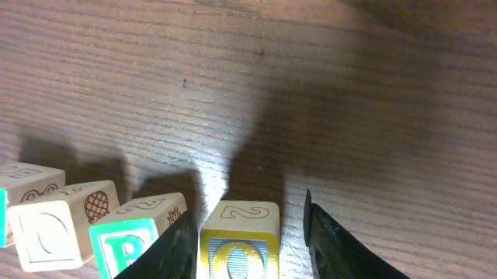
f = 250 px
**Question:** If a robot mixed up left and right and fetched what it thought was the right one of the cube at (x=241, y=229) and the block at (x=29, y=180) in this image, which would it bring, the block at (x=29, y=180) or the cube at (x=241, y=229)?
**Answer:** the block

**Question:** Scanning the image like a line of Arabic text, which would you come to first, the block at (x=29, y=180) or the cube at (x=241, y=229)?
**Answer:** the cube

